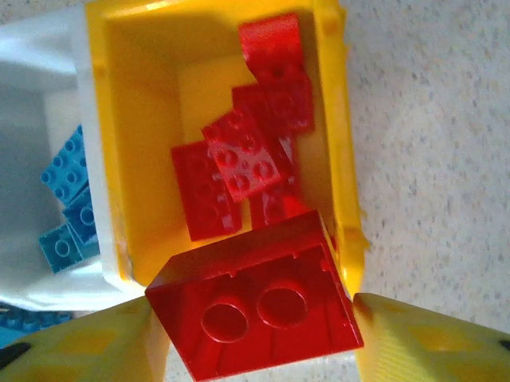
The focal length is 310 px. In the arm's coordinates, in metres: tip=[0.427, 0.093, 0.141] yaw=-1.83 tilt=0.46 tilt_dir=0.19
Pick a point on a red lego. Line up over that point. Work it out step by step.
Red lego: pixel (255, 310)
Where the gripper would land: (260, 309)
Offset right in the image ≈ 0.000 m
Offset up in the image ≈ 0.003 m
Image right, in the arm's axes = (cos(yaw), sin(yaw)) = (cos(-1.83), sin(-1.83)) = (-0.256, -0.967)
Image up, in the arm's axes = (-sin(yaw), cos(yaw)) = (0.967, -0.256)
Move = offset right * image right + offset up * image up = 0.000 * (-0.256, -0.967) + 0.003 * (0.967, -0.256) = (0.003, -0.001) m
Goal = tip + move = (0.427, 0.093) + (0.003, -0.001) = (0.430, 0.092) m
Distance to move = sqrt(0.003^2 + (-0.001)^2) = 0.003 m
Lined up before moving (within 0.02 m)? 0.003 < 0.02, so yes
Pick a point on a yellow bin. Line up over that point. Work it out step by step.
Yellow bin: pixel (341, 159)
Where the gripper would land: (260, 309)
Offset right in the image ≈ 0.025 m
Offset up in the image ≈ 0.047 m
Image right, in the arm's axes = (cos(yaw), sin(yaw)) = (cos(-1.83), sin(-1.83)) = (-0.256, -0.967)
Image up, in the arm's axes = (-sin(yaw), cos(yaw)) = (0.967, -0.256)
Move = offset right * image right + offset up * image up = 0.025 * (-0.256, -0.967) + 0.047 * (0.967, -0.256) = (0.039, -0.036) m
Goal = tip + move = (0.427, 0.093) + (0.039, -0.036) = (0.466, 0.057) m
Distance to move = sqrt(0.039^2 + (-0.036)^2) = 0.053 m
Lined up before moving (within 0.02 m)? 0.053 >= 0.02, so no
